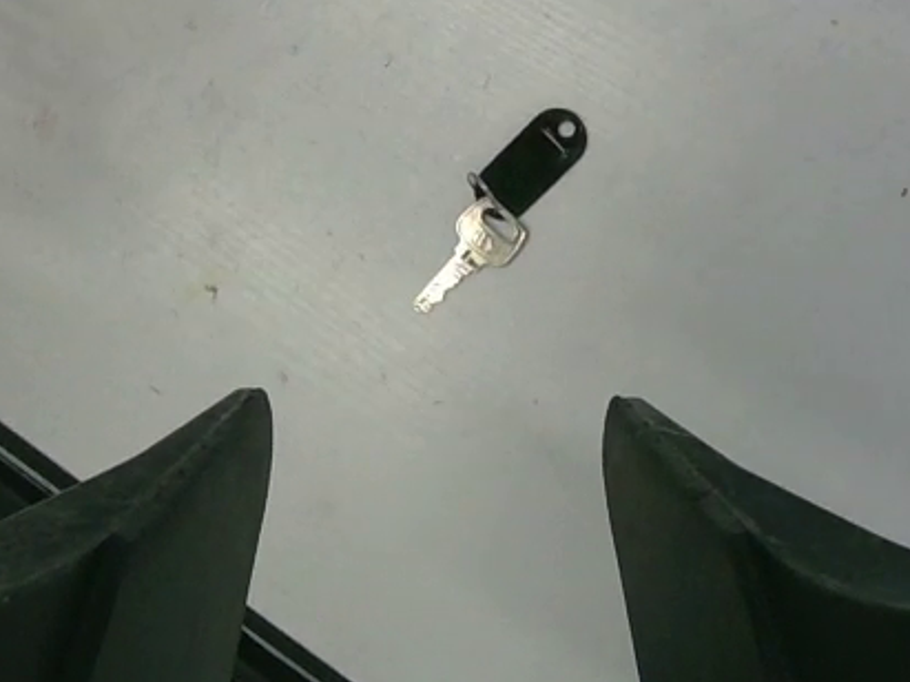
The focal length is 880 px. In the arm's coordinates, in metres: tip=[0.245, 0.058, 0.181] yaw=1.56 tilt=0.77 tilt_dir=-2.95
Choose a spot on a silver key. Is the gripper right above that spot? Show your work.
Silver key: pixel (490, 235)
Going straight down, the gripper lands at: (536, 293)
Gap right in the image: about -0.018 m
Gap up in the image: about 0.021 m
Image right, in the arm's axes = (cos(yaw), sin(yaw)) = (cos(1.56), sin(1.56)) = (0.011, 1.000)
Image up, in the arm's axes = (-sin(yaw), cos(yaw)) = (-1.000, 0.011)
Move = gap right * image right + gap up * image up = -0.018 * (0.011, 1.000) + 0.021 * (-1.000, 0.011) = (-0.021, -0.018) m
Target = tip + move = (0.245, 0.058) + (-0.021, -0.018) = (0.224, 0.040) m
Distance to move = sqrt((-0.021)^2 + (-0.018)^2) = 0.028 m
Lined up (within 0.02 m)? 0.028 >= 0.02, so no
